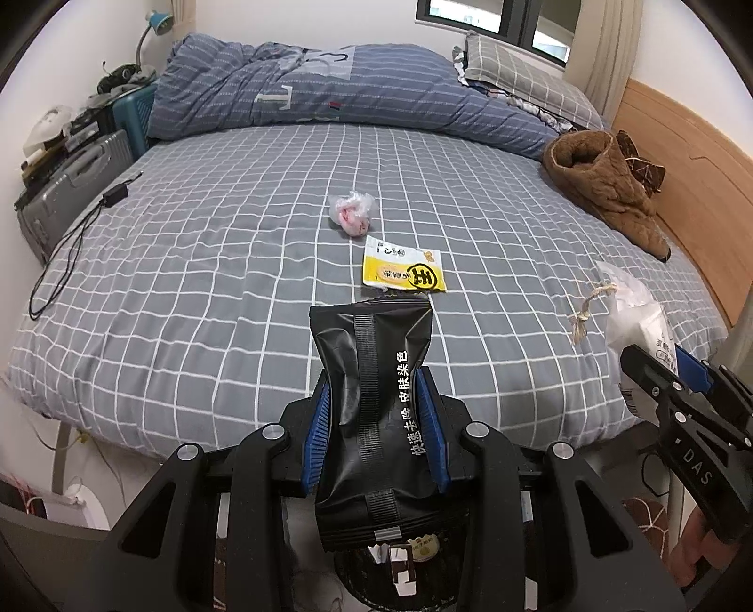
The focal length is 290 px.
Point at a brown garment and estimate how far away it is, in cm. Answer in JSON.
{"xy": [607, 189], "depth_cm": 54.3}
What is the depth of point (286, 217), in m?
0.438
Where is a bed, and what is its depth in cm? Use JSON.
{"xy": [212, 283], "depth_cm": 33.4}
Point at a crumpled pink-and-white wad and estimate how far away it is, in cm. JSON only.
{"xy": [351, 217], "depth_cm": 39.1}
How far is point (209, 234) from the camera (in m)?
0.396
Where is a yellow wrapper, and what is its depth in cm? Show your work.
Position in the image: (405, 273)
Opposite edges: (363, 260), (443, 275)
Apparent span = sqrt((443 - 363)^2 + (275 - 260)^2) = 81 px
Physical span ≈ 10.9 cm
Distance = focal length * physical span / apparent span = 290 * 10.9 / 81 = 39.0 cm
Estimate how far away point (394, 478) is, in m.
0.089
